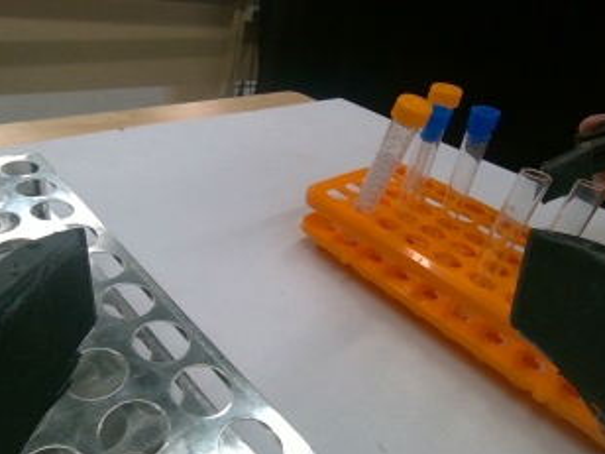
How wide do my fingers need to spread to hold the orange cap at <411, 109>?
Answer:
2.0 cm
the depth at the orange tube rack?
Answer:
26.5 cm
